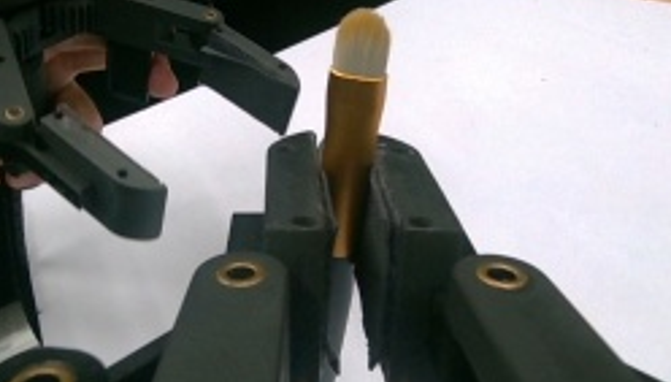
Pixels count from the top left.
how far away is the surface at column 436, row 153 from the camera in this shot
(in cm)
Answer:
About 36.6 cm.
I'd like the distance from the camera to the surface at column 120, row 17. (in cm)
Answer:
That's 20.7 cm.
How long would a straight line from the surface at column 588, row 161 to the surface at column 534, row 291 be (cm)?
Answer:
~28.6 cm
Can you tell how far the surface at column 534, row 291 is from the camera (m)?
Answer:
Roughly 0.070 m from the viewpoint.
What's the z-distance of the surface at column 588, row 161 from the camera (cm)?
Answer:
33.0 cm.
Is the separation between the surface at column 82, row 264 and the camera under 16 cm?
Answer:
No
